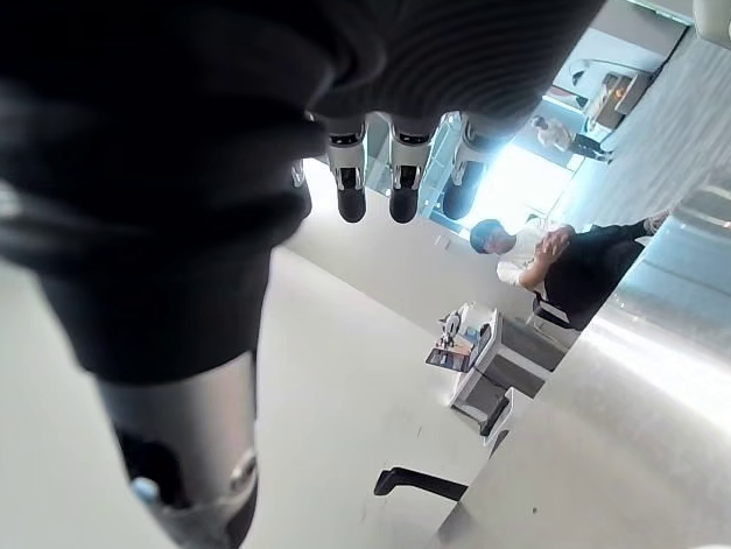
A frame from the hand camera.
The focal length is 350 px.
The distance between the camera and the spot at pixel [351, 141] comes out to 0.145 metres.
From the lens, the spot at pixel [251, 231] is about 0.055 metres away.
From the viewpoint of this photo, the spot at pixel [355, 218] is 0.190 metres away.
